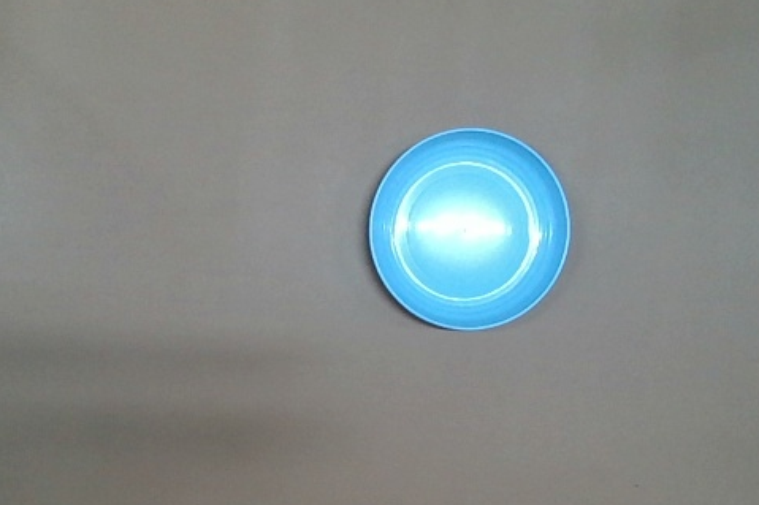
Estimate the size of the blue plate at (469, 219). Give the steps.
True size ~ 19.7 cm
Edge pixels: (469, 129), (469, 330)
Size in the image = 330 - 129 = 201 px
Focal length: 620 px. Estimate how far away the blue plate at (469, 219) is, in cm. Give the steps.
Depth = focal length * true size / size in the image = 620 * 19.7 / 201 = 60.8 cm
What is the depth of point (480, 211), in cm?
61.5
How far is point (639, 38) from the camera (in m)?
0.61
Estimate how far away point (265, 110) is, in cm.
61.3
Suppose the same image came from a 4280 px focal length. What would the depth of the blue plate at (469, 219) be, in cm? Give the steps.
Depth = focal length * true size / size in the image = 4280 * 19.7 / 201 = 419.5 cm
